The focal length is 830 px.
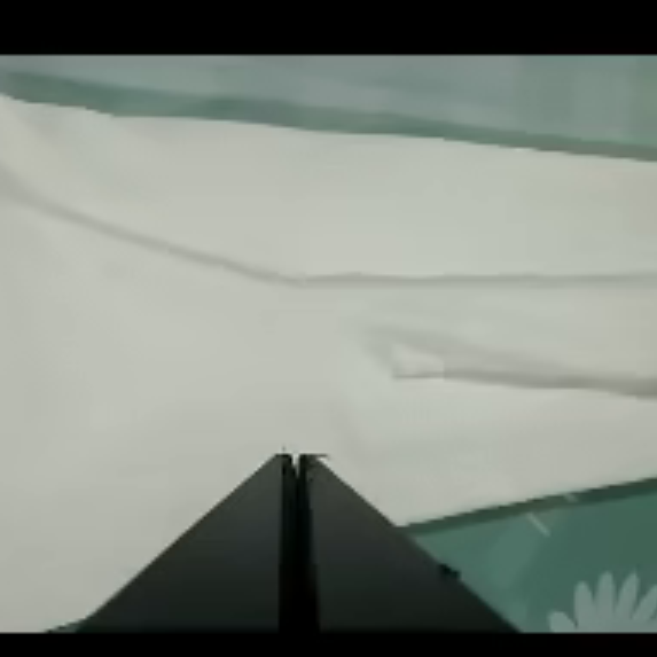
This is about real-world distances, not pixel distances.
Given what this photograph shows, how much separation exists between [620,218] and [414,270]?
0.14 meters

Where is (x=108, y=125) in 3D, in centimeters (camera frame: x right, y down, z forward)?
(-8.2, -7.6, 31.0)

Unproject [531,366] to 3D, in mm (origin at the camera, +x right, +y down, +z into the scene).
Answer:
(102, 19, 419)

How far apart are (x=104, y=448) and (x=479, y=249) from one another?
0.20 m

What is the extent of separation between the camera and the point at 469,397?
0.40 metres

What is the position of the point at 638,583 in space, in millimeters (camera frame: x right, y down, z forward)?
(173, 142, 460)

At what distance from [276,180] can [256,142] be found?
0.057 ft

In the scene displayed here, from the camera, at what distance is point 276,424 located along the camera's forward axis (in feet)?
1.15

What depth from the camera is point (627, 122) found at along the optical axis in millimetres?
442

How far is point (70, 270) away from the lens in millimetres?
305

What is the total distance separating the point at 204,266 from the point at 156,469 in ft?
0.27

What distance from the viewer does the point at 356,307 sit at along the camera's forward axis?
1.204 ft

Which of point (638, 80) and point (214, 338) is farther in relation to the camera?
point (638, 80)

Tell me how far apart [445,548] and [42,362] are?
20.9 centimetres

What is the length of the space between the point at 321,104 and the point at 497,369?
0.15 meters

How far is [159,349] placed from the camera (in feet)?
1.06

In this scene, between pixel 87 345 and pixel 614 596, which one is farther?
pixel 614 596

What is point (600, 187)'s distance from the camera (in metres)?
0.43

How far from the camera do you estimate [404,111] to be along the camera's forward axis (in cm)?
37.4

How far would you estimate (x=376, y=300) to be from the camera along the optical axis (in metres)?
0.37

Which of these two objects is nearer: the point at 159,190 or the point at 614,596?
the point at 159,190
